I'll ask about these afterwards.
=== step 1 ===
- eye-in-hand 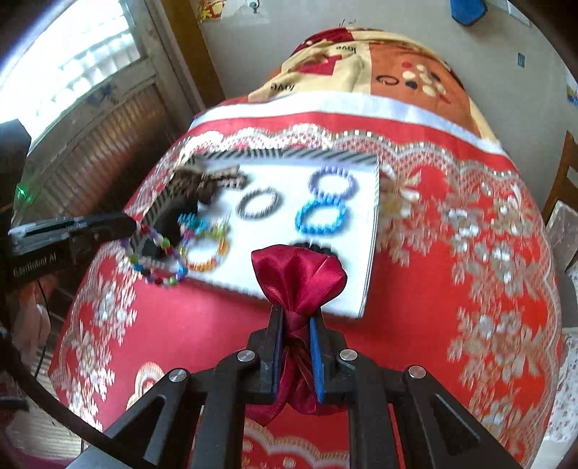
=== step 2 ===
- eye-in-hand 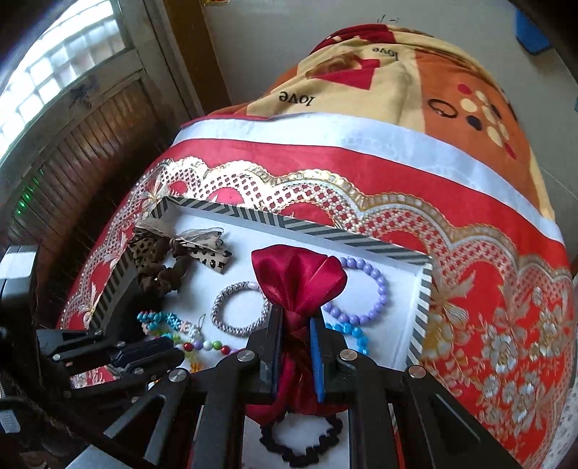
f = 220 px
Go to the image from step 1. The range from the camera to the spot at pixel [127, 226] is 14.1 centimetres.
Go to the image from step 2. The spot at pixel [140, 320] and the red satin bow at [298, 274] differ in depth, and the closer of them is the red satin bow at [298, 274].
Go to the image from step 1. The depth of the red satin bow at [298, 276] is 11.3 centimetres.
